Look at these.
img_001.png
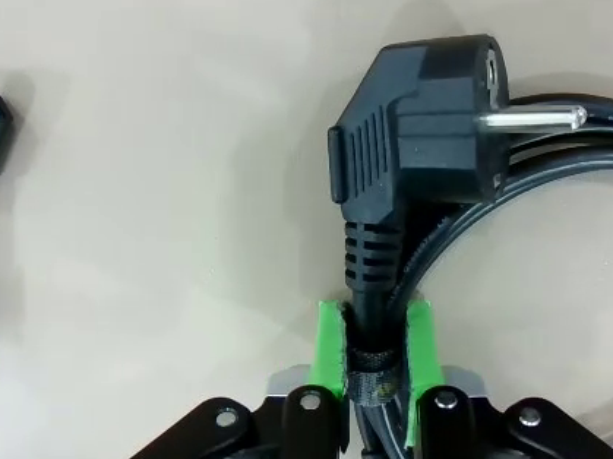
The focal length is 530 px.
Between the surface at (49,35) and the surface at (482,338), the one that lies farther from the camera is the surface at (482,338).
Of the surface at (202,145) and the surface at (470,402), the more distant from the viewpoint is the surface at (202,145).
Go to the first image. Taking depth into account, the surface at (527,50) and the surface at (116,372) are 6.5 inches apart.
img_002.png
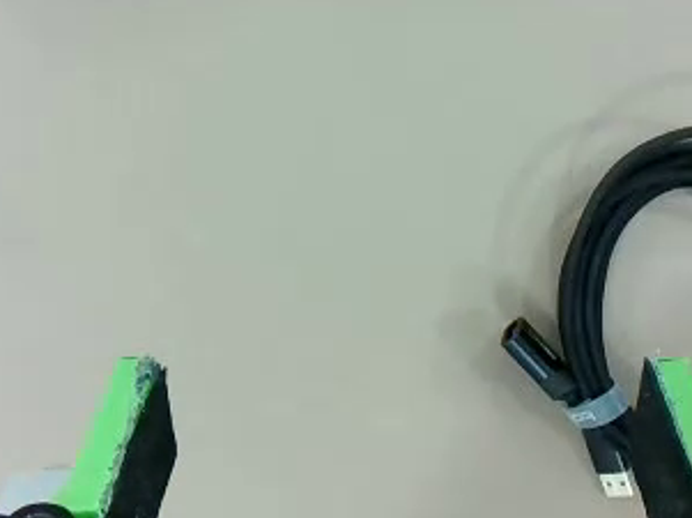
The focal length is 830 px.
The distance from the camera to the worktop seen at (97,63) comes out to 12.0 inches.
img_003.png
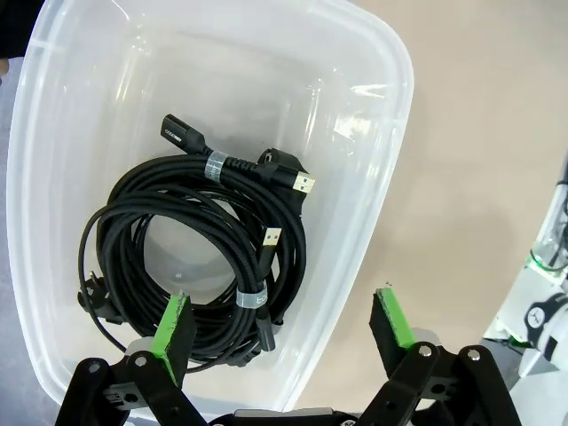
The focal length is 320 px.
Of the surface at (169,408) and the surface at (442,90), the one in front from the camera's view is the surface at (169,408).
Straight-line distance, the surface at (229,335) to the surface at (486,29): 15.2 inches.
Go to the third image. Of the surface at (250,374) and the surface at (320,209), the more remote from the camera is the surface at (250,374).
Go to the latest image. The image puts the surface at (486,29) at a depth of 9.8 inches.
